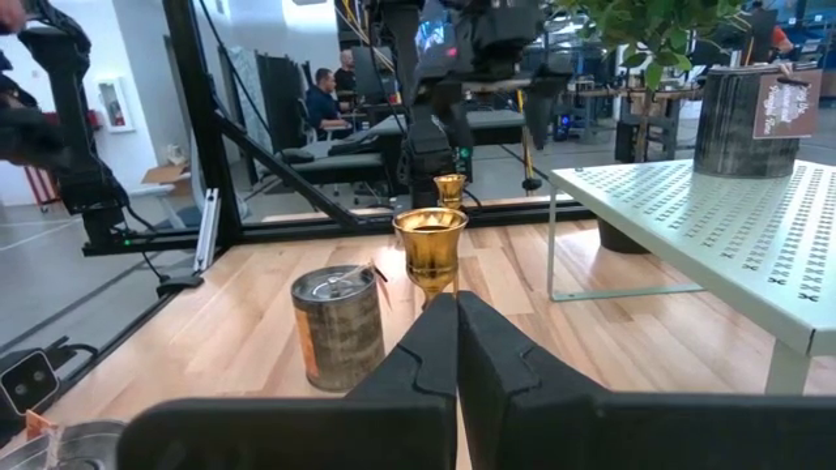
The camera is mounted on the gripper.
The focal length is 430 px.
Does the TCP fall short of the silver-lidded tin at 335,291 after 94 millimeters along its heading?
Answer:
Yes
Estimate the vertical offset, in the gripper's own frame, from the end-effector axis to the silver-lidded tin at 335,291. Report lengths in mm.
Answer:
Move 110 millimeters down.
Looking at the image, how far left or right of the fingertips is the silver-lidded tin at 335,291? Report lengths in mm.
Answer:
78 millimeters left, more or less.
